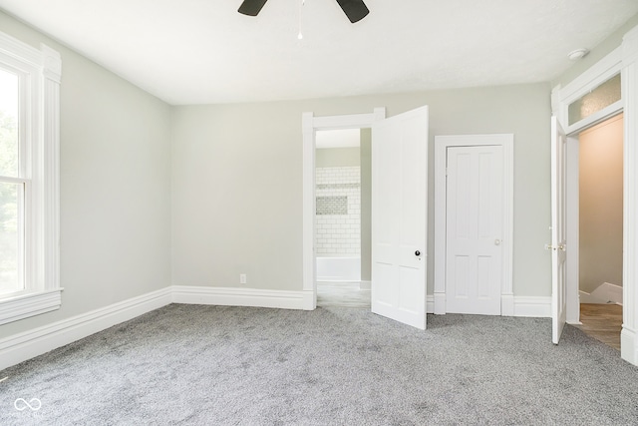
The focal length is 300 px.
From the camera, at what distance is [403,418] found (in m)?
1.72

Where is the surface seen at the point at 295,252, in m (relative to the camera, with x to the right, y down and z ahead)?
(-0.31, 0.52, 3.92)

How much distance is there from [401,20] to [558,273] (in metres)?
2.60

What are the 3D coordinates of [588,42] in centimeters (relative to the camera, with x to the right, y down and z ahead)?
(238, -150, 264)

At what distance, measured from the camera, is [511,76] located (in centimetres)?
327

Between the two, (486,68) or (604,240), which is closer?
(486,68)

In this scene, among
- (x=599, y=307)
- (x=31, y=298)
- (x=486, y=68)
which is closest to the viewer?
(x=31, y=298)

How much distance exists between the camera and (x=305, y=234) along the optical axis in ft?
12.7

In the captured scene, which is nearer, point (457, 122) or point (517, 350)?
point (517, 350)

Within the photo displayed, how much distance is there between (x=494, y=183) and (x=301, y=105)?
8.37 ft

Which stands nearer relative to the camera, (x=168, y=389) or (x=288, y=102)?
(x=168, y=389)

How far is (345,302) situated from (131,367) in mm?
2582

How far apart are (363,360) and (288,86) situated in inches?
118

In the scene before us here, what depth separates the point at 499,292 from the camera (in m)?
3.53

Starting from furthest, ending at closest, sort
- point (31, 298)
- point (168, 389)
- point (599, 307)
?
point (599, 307) → point (31, 298) → point (168, 389)

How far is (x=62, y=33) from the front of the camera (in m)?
2.52

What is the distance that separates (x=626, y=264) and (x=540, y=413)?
1526 millimetres

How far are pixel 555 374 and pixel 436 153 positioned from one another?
240 centimetres

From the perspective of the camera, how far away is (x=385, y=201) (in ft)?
11.6

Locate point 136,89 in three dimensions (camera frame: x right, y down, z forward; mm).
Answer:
(-2160, -1459, 3541)

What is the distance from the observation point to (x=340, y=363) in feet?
7.79

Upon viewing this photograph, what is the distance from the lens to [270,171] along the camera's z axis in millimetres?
3965

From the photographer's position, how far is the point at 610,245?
4.22 metres
